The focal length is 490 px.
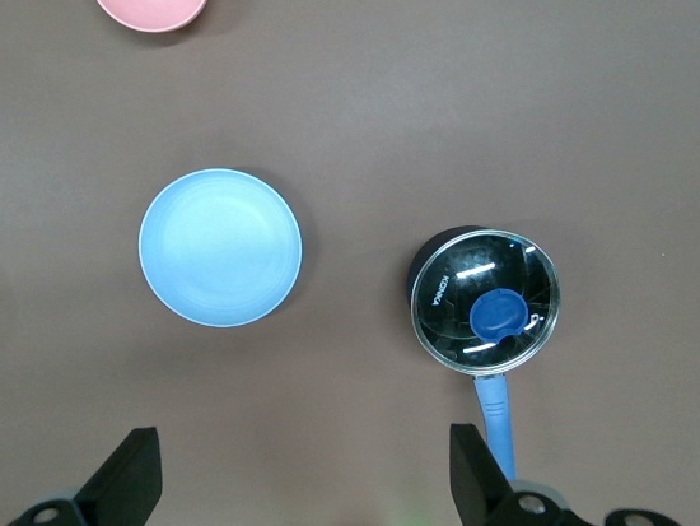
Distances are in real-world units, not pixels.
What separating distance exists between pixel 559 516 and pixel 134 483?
4.13 inches

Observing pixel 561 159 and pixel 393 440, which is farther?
pixel 393 440

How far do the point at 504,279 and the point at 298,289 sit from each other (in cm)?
25.3

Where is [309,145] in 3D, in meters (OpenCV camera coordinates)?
(-0.049, -0.143, 0.599)

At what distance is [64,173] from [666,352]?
811mm

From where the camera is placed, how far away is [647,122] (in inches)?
23.63

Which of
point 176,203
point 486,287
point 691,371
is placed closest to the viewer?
point 486,287

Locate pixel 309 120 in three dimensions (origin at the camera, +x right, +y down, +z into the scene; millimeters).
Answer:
(-49, -173, 593)

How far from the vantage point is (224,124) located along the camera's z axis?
0.591 meters

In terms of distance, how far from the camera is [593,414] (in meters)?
0.678

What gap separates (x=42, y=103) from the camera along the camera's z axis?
579 millimetres

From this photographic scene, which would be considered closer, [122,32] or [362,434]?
[122,32]

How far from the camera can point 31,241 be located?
613mm

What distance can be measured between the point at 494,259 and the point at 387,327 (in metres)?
0.177

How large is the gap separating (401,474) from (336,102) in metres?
0.506

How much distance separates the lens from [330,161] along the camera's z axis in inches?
23.76

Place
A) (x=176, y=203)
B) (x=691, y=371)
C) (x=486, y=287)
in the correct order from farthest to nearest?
(x=691, y=371) → (x=176, y=203) → (x=486, y=287)

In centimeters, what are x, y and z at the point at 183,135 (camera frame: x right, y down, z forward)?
(-20.3, -15.5, 59.2)

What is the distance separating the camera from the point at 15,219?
607mm

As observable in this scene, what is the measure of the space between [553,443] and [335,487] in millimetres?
308

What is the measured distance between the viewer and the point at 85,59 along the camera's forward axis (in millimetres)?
570

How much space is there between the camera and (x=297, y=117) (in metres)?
0.592

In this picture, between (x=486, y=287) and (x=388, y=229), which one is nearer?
(x=486, y=287)
